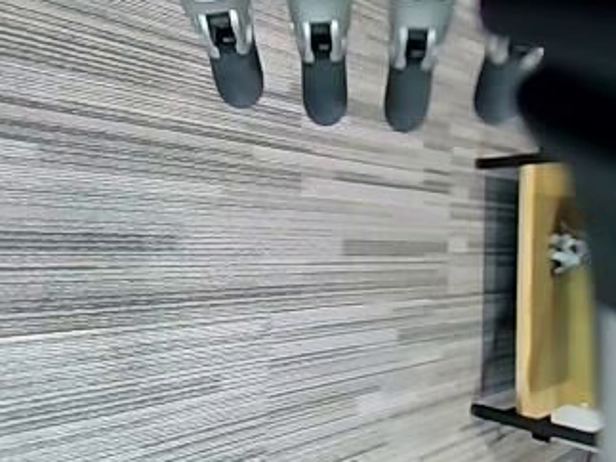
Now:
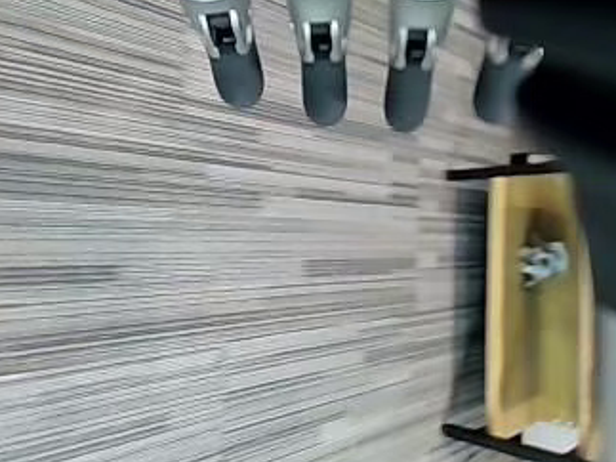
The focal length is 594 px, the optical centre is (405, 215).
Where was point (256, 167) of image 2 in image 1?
[298, 149]
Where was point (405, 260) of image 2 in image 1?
[437, 244]
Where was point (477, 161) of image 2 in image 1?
[505, 150]
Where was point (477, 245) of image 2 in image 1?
[506, 232]
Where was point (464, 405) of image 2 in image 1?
[494, 387]
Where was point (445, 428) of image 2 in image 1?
[475, 408]
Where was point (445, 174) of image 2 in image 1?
[475, 162]
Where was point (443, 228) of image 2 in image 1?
[473, 214]
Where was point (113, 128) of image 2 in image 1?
[172, 110]
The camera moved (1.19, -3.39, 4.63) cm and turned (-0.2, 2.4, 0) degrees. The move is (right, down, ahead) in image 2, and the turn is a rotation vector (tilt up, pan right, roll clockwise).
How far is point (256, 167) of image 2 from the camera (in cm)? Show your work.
Same point in image 1: (298, 149)
Lens distortion: small
With the camera's turn undone = (298, 149) rotated by (0.2, -2.4, 0) degrees = (272, 146)
Parallax in y = 146 - 167 = -21 px
Pixels from centre = 146 - 215 = -69 px
Depth = (focal length * move down - pixels from centre * move ahead) / parallax = (594 * (-3.39) - (-69) * 4.63) / (-21) = (-2013.66 - (-319.47)) / (-21) = -1694.19 / (-21) = 80.7 cm
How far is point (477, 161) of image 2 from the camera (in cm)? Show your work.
Same point in image 1: (505, 150)
Lens distortion: small
With the camera's turn undone = (505, 150) rotated by (0.2, -2.4, 0) degrees = (480, 148)
Parallax in y = 148 - 161 = -13 px
Pixels from centre = 148 - 215 = -67 px
Depth = (focal length * move down - pixels from centre * move ahead) / parallax = (594 * (-3.39) - (-67) * 4.63) / (-13) = (-2013.66 - (-310.21)) / (-13) = -1703.45 / (-13) = 131.0 cm
